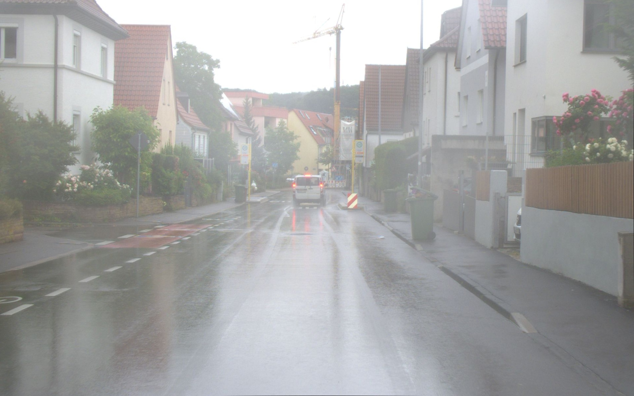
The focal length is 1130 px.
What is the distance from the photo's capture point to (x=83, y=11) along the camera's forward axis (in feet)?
125

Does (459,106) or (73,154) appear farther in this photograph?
(459,106)

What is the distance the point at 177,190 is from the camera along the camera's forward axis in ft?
167

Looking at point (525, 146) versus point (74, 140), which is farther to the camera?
point (74, 140)

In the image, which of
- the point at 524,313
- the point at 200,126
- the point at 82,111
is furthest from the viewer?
the point at 200,126

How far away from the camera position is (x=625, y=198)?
13541 millimetres

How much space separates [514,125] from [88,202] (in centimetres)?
1505

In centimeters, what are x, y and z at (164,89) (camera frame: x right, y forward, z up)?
(-782, 5896, 541)

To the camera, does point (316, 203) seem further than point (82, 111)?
Yes

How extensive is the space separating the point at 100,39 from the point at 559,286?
30.2 metres

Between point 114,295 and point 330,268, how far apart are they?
17.9 metres

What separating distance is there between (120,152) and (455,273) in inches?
995

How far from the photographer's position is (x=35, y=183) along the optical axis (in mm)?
35985

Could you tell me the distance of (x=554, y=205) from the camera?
17847 millimetres

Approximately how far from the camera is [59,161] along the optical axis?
36340 mm

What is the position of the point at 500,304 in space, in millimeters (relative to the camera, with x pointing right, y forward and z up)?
(2172, 13233, -1288)

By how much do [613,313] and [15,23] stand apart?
30164mm

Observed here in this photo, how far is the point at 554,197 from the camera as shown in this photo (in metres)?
18.0

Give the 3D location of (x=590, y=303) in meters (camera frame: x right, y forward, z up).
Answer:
(3.24, 13.34, -1.28)

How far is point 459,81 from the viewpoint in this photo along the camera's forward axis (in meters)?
57.4

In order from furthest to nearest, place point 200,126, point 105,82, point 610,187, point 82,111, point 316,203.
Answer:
point 200,126, point 316,203, point 105,82, point 82,111, point 610,187

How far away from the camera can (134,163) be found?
138 ft

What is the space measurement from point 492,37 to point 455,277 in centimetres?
2300
